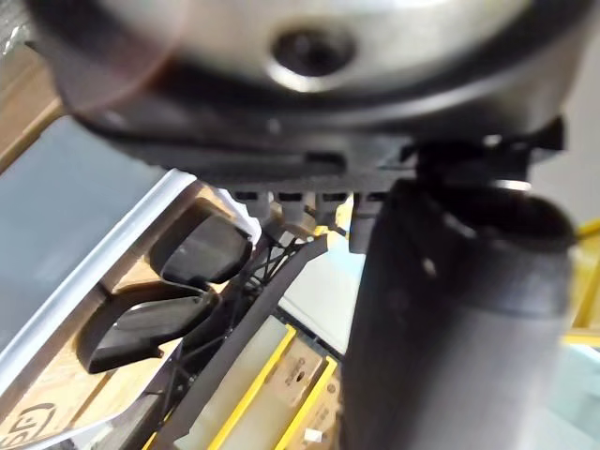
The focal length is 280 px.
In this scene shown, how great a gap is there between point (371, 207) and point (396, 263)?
0.04m

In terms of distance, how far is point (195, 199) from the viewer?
1.441 ft

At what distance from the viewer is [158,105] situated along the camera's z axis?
0.05 metres

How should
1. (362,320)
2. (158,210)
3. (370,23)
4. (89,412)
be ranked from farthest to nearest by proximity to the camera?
(89,412) → (158,210) → (362,320) → (370,23)

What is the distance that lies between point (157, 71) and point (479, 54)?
0.05 meters

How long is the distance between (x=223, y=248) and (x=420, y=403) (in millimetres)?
535

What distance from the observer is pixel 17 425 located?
400 millimetres

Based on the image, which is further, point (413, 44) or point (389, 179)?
point (389, 179)

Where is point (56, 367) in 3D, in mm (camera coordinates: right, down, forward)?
(-383, 191, 418)

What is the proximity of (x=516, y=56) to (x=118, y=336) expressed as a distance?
1.837ft

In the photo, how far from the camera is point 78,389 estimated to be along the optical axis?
467mm

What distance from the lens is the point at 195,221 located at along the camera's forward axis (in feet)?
1.45

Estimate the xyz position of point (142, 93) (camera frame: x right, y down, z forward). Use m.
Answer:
(-0.028, -0.024, 0.046)

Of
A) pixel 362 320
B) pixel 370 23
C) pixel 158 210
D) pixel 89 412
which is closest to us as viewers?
pixel 370 23

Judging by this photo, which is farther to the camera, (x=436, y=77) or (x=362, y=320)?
(x=362, y=320)

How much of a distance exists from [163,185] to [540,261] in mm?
444

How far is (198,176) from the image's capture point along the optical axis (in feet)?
0.22

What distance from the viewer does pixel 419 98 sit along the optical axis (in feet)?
0.15

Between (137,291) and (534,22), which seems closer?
(534,22)

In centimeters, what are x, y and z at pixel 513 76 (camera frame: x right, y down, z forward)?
(3.3, -2.7, 4.5)

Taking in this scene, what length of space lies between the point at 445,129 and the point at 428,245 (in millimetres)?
21

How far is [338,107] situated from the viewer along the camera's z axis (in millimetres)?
48

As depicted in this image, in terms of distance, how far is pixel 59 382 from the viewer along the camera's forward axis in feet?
1.42
